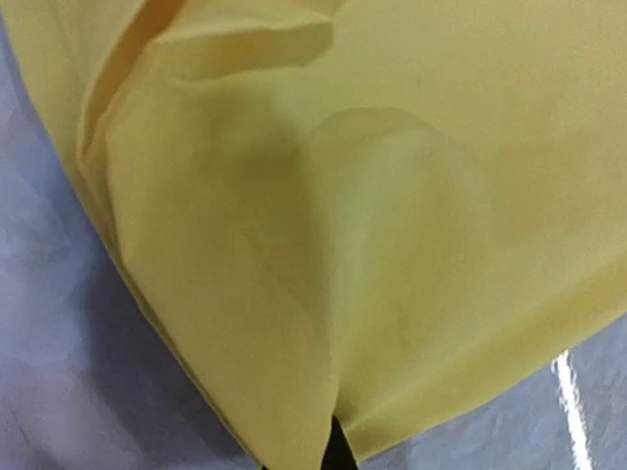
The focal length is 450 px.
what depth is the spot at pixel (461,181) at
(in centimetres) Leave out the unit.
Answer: 11.4
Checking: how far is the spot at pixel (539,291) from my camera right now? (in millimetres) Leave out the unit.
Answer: 126
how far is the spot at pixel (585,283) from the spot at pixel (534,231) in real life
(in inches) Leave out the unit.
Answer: 1.3
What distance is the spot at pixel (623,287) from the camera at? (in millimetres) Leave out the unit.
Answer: 138
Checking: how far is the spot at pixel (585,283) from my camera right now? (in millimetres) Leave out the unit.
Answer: 131
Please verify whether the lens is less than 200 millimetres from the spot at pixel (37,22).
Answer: yes
